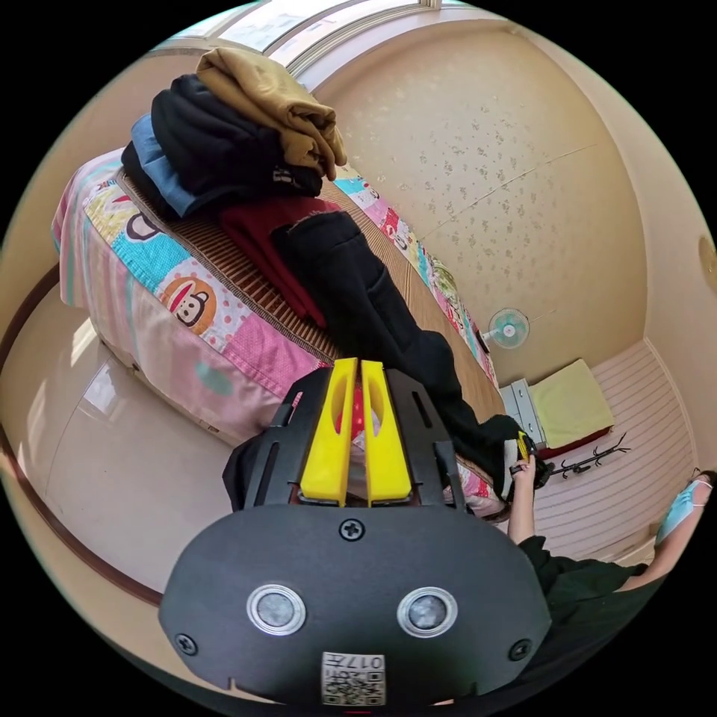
The spot at pixel (454,219) has a depth from the camera of 150.9 centimetres.
Comparing the spot at pixel (294,357) and the spot at pixel (311,250), the smaller distance from the camera belongs to the spot at pixel (311,250).
Looking through the camera, the spot at pixel (476,357) is about 151.7 centimetres away.
Between the spot at pixel (443,386) and the spot at pixel (466,275), the one more in the foreground is the spot at pixel (443,386).
The estimated depth of the spot at pixel (323,352) from the camera is 35.2 centimetres.
